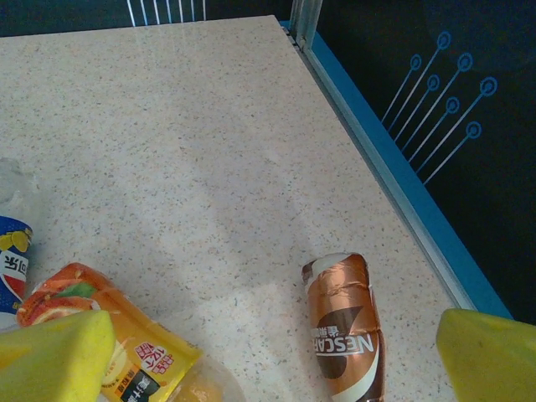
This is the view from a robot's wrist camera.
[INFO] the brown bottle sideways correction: Right 5.6 centimetres.
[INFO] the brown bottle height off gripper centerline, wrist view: Down 12.5 centimetres.
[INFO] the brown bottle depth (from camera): 23.7 centimetres.
